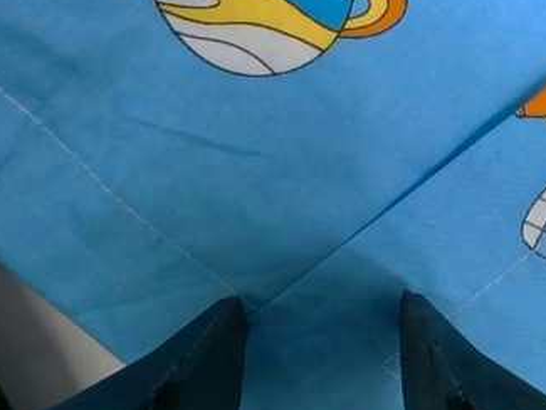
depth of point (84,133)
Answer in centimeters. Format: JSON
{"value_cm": 14.3}
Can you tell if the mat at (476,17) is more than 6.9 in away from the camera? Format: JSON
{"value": false}
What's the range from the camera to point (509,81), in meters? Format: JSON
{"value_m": 0.140}
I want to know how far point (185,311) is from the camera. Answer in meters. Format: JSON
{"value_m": 0.154}
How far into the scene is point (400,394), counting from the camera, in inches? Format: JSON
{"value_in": 6.2}
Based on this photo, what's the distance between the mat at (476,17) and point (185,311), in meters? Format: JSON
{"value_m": 0.091}
